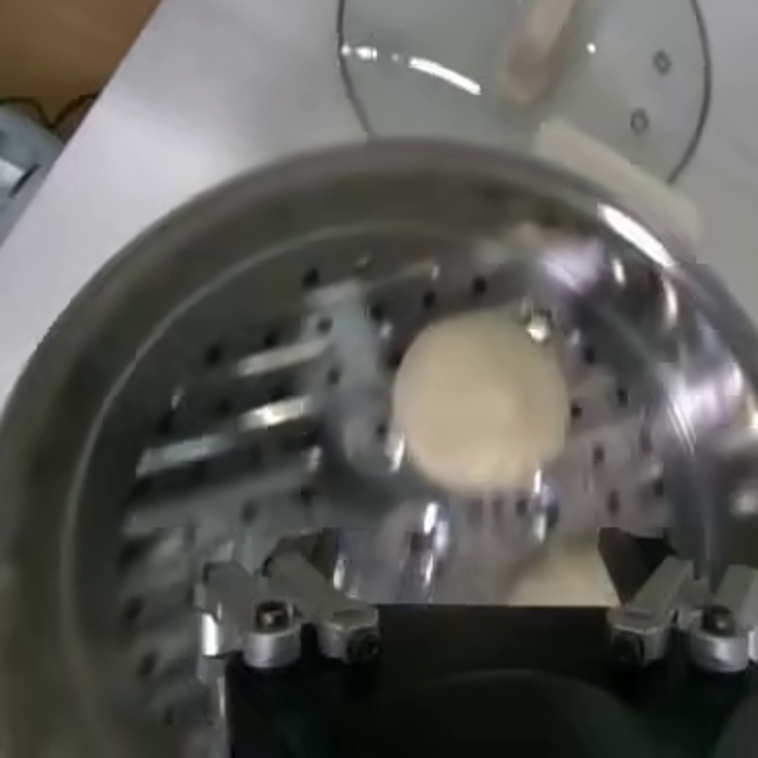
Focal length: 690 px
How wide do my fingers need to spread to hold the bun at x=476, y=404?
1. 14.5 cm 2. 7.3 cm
2. 7.3 cm
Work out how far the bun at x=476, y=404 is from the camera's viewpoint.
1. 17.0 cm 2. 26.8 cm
2. 26.8 cm
